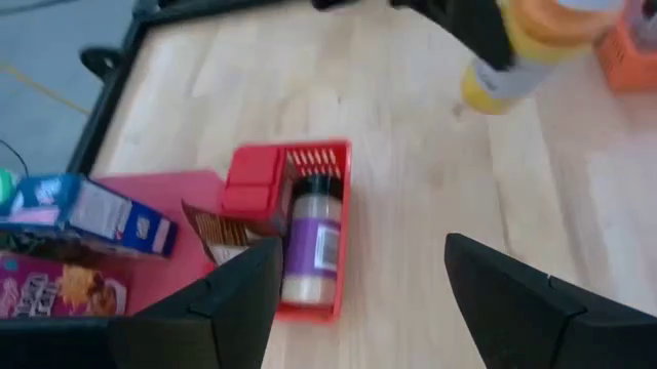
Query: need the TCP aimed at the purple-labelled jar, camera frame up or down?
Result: Down
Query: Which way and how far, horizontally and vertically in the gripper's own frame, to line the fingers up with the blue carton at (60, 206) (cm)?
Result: Left: 21.8 cm, then down: 4.4 cm
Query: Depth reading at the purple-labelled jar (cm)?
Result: 26.5 cm
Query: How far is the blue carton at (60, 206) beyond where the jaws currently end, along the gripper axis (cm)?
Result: 13.4 cm
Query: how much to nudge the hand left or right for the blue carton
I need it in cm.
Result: Left: 21.8 cm
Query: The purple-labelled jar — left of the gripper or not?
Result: Yes
